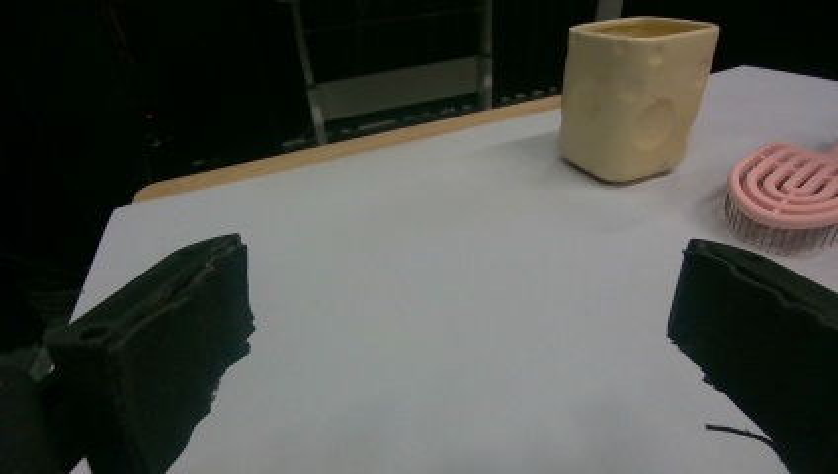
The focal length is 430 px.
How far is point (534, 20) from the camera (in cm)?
218.8
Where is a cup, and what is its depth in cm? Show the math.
Location: (639, 64)
Edge pixels: (565, 92), (698, 105)
Apparent size = √((698 − 565)² + (105 − 92)²) = 134 px
True size ≈ 9.7 cm
Distance = focal length × true size ÷ apparent size = 430 × 9.7 ÷ 134 = 31.1 cm
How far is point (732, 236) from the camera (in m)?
0.281
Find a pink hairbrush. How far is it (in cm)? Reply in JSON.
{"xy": [781, 206], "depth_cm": 25.6}
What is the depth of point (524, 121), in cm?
48.8
